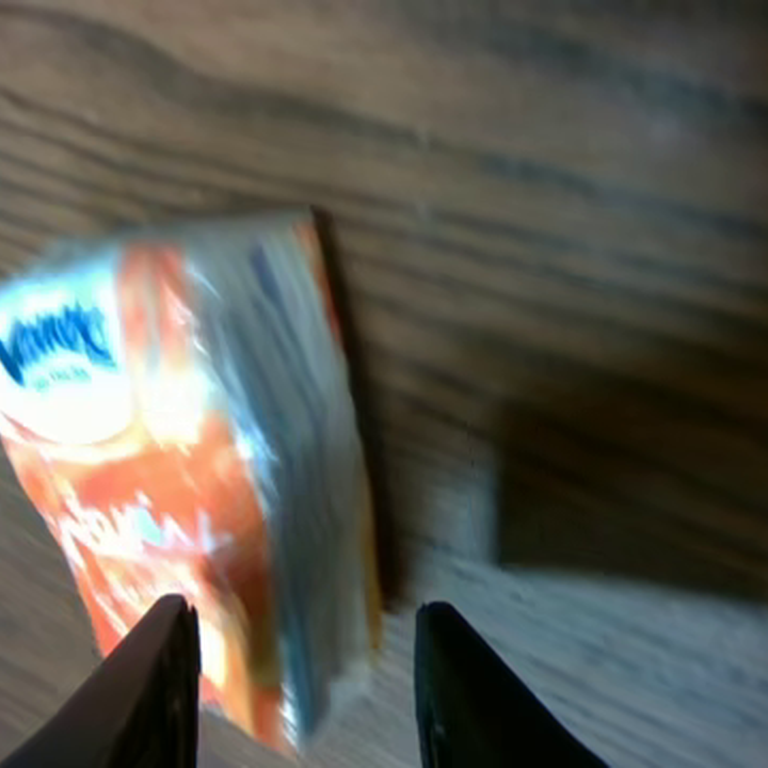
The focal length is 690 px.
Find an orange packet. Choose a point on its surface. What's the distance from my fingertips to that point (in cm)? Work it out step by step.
Where the fingertips would meet: at (323, 635), depth ≈ 9.5 cm
Orange packet: at (148, 359), depth ≈ 8.3 cm
Ahead = object depth - fingertip depth = 8.3 - 9.5 = -1.2 cm
Right of the fingertips ≈ -2.1 cm
Down from the fingertips ≈ -3.7 cm
Straight-line distance = sqrt(ahead^2 + right^2 + down^2) = sqrt((-1.2)^2 + (-2.1)^2 + (-3.7)^2) = 4.4 cm
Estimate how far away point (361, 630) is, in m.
0.108
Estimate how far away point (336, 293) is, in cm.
10.1
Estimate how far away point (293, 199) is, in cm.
10.0
